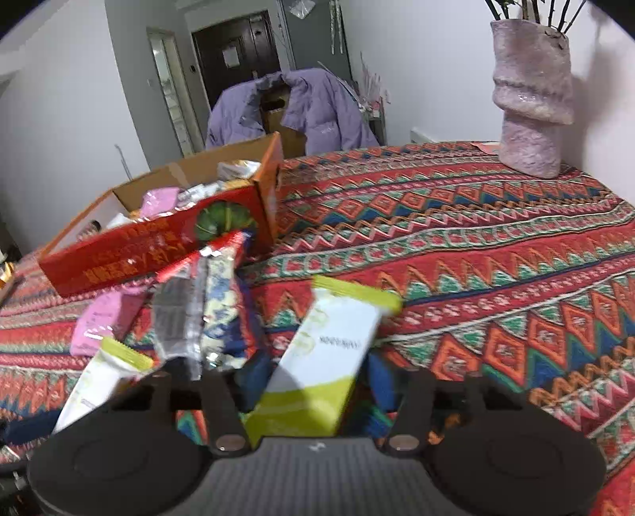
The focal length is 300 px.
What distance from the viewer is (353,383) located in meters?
0.124

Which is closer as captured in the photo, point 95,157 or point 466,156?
point 466,156

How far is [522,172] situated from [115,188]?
681 millimetres

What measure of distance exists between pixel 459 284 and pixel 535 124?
31.2cm

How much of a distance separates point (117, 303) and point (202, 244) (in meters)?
0.100

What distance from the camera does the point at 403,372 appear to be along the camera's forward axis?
0.315ft

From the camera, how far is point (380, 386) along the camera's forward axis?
10.5 cm

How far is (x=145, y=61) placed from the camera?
1.979 metres

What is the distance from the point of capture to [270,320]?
0.208m

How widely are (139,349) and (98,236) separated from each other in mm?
138

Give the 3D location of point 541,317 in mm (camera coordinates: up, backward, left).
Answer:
(-21, -163, -154)

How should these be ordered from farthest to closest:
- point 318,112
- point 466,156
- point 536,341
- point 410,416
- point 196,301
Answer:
point 318,112 → point 466,156 → point 196,301 → point 536,341 → point 410,416

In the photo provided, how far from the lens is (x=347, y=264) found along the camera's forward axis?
242 millimetres

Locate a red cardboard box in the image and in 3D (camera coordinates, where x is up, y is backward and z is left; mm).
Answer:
[151,254], at (32, -261, 169)

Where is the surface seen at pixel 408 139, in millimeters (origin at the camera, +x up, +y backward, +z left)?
(720, -1269, -432)

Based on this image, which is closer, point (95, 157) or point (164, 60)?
point (95, 157)

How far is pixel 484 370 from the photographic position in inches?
5.70

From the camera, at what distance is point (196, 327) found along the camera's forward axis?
178mm

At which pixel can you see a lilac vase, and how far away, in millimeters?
(532, 95), 253 millimeters
